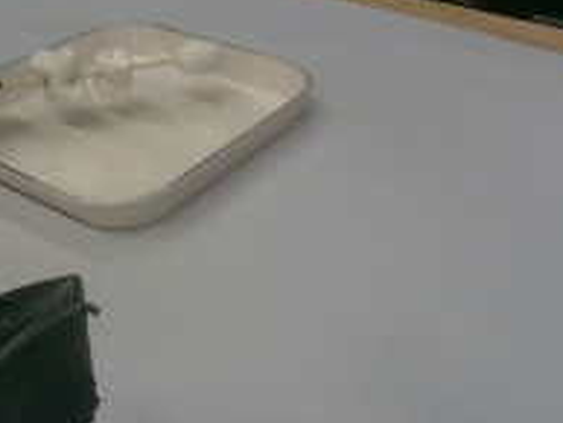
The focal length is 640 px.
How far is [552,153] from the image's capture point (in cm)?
30.6

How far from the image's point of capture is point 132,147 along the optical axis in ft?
1.034

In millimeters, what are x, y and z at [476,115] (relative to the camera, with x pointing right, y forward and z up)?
(105, 338, 51)

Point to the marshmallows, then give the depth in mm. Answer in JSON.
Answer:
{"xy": [112, 62], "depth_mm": 342}

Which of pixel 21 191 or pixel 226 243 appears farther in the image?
pixel 21 191

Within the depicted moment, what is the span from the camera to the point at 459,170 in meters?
0.296

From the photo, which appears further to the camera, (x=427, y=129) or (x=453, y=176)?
(x=427, y=129)

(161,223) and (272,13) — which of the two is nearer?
(161,223)

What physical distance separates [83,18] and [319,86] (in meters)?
0.192

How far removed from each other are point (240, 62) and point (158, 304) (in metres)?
0.179

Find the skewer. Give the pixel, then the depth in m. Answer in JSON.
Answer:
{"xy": [199, 56], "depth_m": 0.370}

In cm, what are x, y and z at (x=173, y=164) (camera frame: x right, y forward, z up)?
(-4.9, 30.3, 2.1)

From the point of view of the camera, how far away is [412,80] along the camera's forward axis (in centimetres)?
37.4

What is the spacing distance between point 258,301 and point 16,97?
0.672ft

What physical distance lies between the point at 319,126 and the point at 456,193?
0.283 feet

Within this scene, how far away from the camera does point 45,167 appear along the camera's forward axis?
302mm

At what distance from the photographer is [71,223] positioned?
0.271 m

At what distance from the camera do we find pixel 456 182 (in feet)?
0.945

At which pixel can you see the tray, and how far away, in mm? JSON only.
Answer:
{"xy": [199, 164], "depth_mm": 270}

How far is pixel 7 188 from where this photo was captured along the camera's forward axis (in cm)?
29.3
